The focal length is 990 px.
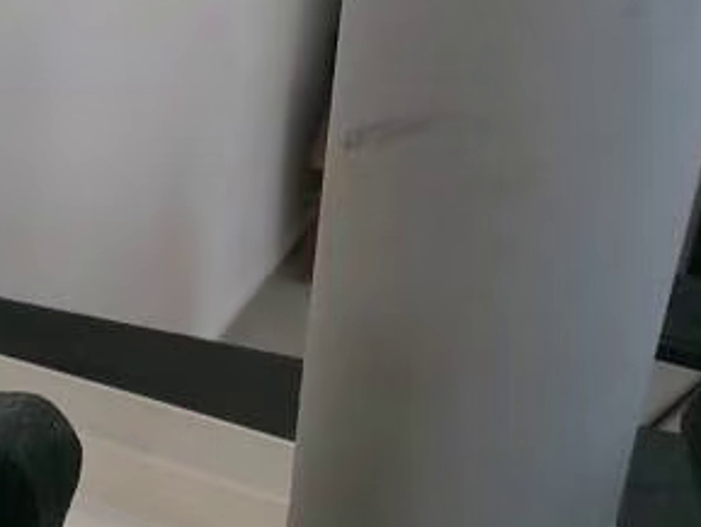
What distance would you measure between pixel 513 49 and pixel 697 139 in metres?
0.02

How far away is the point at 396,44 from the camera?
2.91 inches

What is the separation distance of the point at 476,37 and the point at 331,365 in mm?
30

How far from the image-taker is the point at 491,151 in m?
0.07

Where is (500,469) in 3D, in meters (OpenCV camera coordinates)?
(0.012, 0.017, 0.080)

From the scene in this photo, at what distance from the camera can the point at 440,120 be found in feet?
0.24

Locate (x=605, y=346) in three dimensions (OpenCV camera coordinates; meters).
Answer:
(0.020, 0.006, 0.078)

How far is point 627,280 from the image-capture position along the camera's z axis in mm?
76

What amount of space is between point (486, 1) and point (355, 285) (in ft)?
0.08

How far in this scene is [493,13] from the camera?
0.07 meters

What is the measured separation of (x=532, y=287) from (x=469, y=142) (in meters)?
0.01

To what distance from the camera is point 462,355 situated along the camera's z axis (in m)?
0.08

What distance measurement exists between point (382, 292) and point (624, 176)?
0.80 inches

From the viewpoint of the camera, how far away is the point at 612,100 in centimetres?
7.2

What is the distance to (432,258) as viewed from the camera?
3.01 inches

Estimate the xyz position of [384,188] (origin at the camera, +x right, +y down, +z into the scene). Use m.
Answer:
(0.003, -0.006, 0.077)

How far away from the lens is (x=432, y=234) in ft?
0.25
